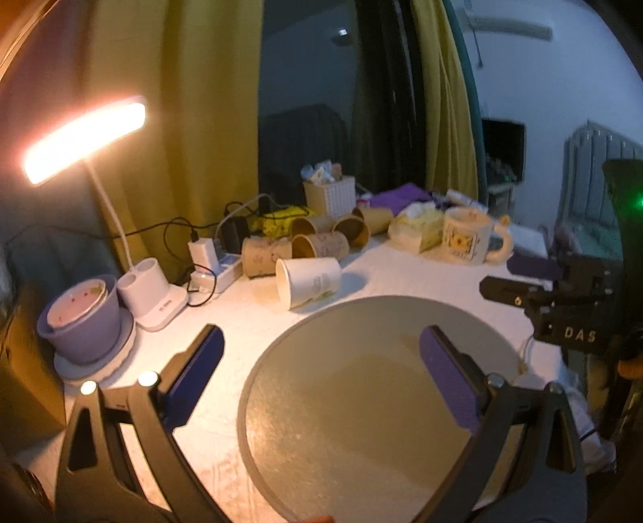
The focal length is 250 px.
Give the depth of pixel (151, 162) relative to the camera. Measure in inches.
~13.0 inches

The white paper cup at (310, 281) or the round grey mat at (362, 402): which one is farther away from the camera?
The white paper cup

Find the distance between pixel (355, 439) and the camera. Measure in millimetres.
~170 millimetres

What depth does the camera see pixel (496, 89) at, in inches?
~49.0 inches

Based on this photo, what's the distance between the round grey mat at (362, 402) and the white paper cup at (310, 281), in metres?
~0.172 metres

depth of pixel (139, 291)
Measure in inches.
~12.4 inches

